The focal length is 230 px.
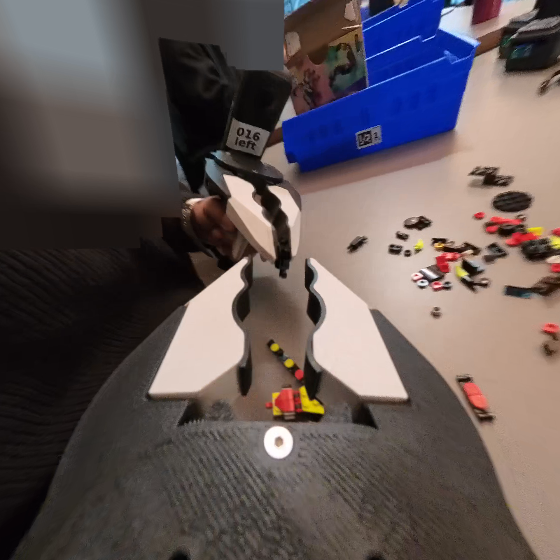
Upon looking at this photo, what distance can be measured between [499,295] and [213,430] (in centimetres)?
24.8

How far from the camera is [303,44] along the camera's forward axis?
1.414 ft

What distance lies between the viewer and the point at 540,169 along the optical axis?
10.56 inches

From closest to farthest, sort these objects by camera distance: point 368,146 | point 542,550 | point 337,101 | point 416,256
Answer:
point 542,550 → point 416,256 → point 337,101 → point 368,146

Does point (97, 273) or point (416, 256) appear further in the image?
point (416, 256)

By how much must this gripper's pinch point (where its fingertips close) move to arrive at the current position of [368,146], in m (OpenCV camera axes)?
(0.160, -0.228, 0.275)

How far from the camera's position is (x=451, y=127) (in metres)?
0.384

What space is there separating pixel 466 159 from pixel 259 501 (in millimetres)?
441

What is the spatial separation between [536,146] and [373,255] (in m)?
0.252

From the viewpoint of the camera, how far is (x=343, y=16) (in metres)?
0.399

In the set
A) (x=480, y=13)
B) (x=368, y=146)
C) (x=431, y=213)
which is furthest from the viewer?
(x=480, y=13)

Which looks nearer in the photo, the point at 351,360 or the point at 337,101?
the point at 351,360

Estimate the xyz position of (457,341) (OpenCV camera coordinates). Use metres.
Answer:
(0.142, 0.049, 0.188)

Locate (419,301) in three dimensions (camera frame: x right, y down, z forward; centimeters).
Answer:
(13.1, 2.0, 22.1)

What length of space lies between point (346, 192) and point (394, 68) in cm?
33.1

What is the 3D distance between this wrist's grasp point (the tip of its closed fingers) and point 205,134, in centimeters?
102.5

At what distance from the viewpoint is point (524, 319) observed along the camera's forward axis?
0.180 m

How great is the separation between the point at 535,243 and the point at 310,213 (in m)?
0.261

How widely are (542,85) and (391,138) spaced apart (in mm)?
213

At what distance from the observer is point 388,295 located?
237mm

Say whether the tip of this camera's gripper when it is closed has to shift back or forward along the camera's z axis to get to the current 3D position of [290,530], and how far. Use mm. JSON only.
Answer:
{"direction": "back", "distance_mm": 114}

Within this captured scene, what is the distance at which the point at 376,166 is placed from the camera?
0.402m

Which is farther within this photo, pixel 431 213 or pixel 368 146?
pixel 368 146

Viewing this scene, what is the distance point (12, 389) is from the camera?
0.458 feet

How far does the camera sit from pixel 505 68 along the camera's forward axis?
17.46 inches

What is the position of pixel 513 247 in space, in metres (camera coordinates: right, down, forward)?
(0.219, -0.030, 0.221)

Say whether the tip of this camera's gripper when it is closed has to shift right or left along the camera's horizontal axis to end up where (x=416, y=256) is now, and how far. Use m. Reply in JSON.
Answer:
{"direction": "right", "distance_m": 0.148}
